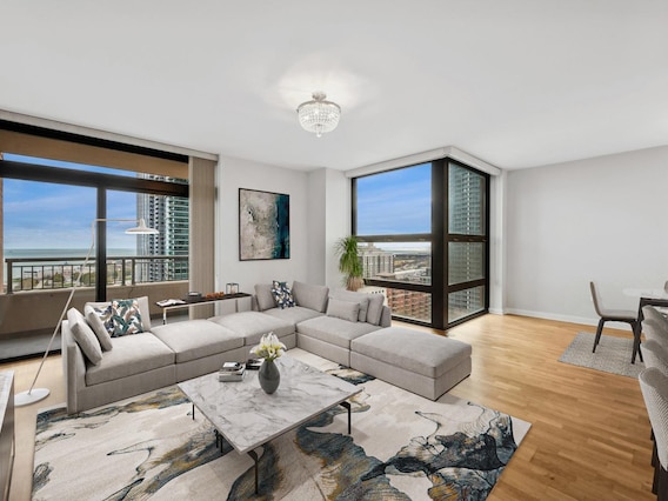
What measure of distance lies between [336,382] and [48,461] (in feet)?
6.25

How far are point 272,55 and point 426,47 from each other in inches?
42.9

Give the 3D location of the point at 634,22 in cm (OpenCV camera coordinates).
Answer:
(185, -141, 207)

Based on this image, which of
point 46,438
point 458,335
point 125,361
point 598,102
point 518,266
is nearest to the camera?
point 46,438

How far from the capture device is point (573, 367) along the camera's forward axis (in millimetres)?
3644

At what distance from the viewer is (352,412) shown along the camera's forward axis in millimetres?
2593

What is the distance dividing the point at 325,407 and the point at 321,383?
32 centimetres

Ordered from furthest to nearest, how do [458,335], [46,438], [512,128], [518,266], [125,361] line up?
[518,266], [458,335], [512,128], [125,361], [46,438]

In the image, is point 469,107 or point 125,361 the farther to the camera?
point 469,107

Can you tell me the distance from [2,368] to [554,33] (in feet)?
18.9

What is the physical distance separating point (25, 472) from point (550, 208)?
721cm

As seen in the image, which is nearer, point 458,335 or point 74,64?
point 74,64

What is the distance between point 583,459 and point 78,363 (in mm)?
3678

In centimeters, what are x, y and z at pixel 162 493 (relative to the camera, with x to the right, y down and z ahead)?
(-94, 133, 172)

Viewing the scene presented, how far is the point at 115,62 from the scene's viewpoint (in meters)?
2.34

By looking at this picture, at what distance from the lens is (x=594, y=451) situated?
2.21 metres

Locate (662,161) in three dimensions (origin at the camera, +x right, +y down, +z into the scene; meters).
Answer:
(4.67, -1.27, 4.79)

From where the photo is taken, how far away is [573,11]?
76.7 inches

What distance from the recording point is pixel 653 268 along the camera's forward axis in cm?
491

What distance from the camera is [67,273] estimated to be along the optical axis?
389 cm

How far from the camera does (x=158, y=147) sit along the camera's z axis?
4195mm

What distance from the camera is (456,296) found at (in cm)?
544

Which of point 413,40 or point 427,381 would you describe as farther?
point 427,381
